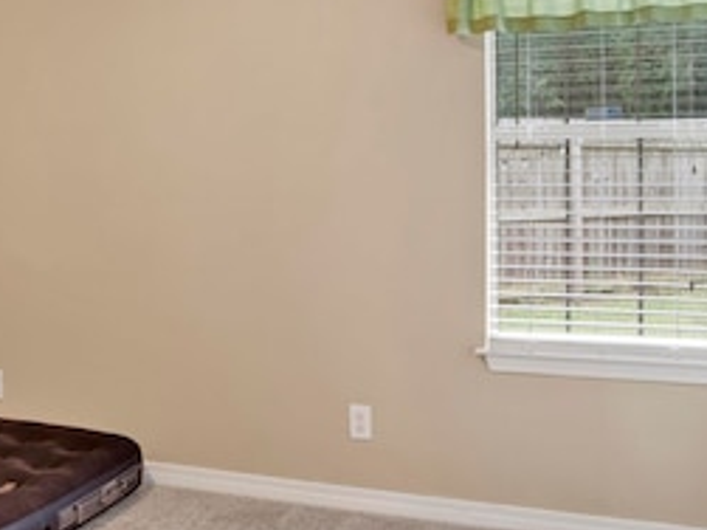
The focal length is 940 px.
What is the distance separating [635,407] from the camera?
3.30m

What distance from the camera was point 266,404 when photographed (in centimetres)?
371

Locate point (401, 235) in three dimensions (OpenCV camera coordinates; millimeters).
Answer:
(167, -116, 3469)

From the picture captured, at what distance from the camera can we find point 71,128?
3.85 meters

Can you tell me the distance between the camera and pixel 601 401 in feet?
10.9

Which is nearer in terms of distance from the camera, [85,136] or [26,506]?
[26,506]

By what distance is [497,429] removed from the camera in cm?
344

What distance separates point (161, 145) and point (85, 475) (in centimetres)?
128

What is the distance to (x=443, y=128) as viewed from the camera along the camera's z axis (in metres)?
3.37

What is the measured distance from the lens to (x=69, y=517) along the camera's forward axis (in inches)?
127

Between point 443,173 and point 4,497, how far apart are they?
6.04 ft

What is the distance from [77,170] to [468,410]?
1.85m

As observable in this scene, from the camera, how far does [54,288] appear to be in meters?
3.97

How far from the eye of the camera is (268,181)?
360cm

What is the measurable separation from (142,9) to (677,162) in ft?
6.91

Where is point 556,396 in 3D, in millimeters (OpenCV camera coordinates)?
(682, 434, 3369)

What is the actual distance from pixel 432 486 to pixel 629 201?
1226mm

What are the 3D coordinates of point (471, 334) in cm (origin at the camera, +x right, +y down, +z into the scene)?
(41, 23, 343)

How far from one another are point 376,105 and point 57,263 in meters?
1.55
